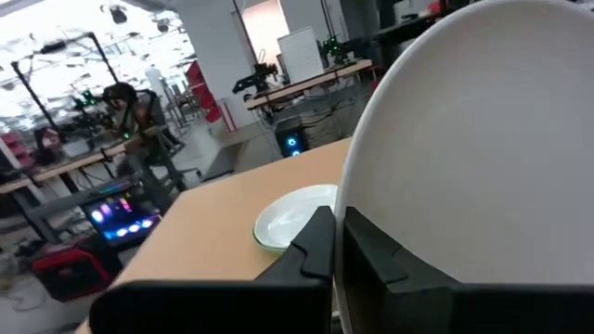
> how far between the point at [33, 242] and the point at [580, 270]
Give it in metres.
roughly 3.61 metres
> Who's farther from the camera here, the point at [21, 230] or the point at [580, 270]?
the point at [21, 230]
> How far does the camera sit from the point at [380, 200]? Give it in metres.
roughly 0.13 metres
